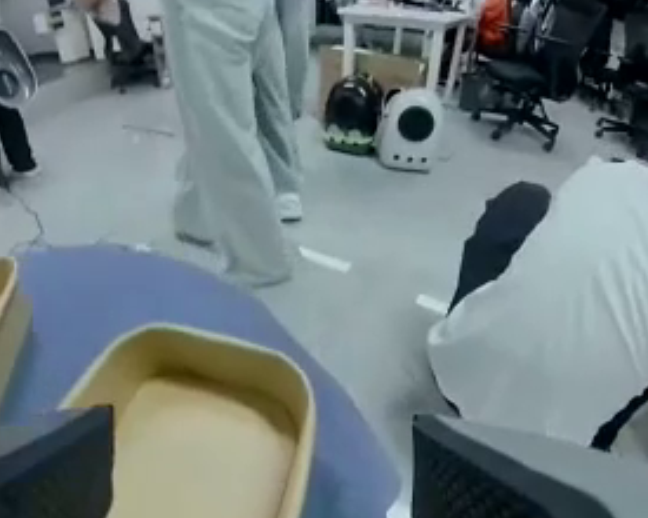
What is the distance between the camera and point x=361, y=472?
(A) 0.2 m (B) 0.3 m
(A)
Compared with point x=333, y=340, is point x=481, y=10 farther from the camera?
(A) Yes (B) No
(A)
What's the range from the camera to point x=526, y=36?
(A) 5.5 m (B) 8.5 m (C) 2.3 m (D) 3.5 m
(C)
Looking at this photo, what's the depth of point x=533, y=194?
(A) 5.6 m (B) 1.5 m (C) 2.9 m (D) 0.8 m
(D)
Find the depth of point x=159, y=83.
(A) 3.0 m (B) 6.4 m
(A)
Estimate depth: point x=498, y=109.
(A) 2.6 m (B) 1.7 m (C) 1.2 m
(A)
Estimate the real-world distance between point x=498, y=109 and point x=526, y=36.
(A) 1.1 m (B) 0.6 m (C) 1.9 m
(B)
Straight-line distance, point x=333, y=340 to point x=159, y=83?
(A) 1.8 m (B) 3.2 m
(B)
